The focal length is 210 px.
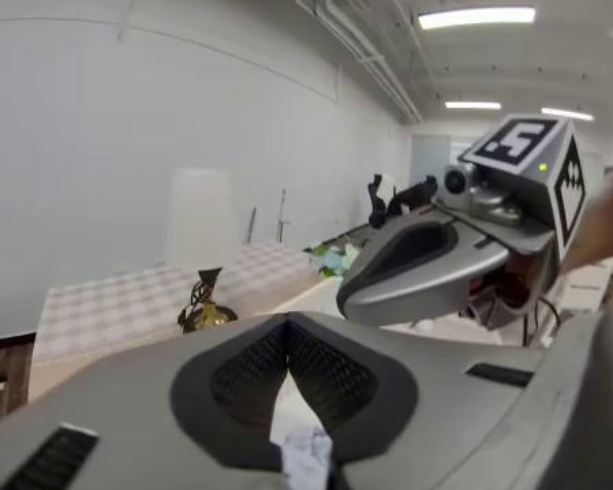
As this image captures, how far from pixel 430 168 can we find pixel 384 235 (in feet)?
17.507

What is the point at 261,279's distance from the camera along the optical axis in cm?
71.1

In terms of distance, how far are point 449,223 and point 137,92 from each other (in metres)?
1.667

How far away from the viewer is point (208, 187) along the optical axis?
0.308 m

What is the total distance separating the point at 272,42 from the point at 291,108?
710mm

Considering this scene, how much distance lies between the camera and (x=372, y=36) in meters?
1.953

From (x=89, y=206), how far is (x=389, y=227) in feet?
5.161

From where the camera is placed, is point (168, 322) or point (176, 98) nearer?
point (168, 322)

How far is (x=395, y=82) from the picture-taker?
8.237 ft

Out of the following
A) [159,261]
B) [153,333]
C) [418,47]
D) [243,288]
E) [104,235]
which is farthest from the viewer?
[418,47]

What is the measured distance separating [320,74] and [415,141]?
3.482 meters

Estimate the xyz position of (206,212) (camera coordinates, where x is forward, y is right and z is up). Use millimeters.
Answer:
(319, -168, 53)

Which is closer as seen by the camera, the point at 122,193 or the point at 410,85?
the point at 122,193

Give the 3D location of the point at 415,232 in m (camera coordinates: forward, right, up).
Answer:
(0.158, 0.087, 0.008)

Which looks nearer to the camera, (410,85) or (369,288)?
(369,288)

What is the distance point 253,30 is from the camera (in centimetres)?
121.3

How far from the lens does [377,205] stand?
2.778 m

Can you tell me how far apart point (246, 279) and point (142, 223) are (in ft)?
3.465

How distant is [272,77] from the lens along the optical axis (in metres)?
1.545

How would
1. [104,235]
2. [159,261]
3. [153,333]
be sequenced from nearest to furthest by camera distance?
[153,333], [104,235], [159,261]

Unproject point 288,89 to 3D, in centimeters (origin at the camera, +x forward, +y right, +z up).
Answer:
(173.3, -14.4, 158.6)

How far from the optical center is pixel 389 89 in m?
2.732

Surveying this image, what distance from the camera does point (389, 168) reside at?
13.384ft
